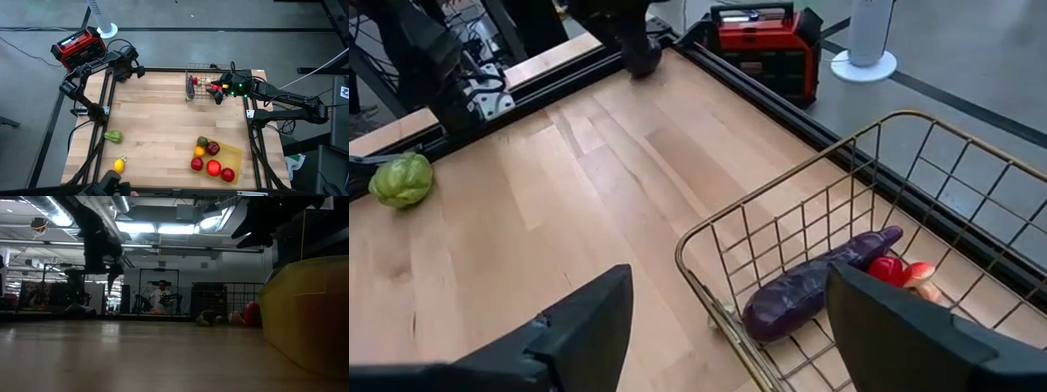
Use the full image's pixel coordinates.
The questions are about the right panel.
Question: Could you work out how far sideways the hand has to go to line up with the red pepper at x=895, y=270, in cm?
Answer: Right by 16.5 cm

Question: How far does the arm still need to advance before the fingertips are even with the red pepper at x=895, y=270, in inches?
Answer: 8.0 in

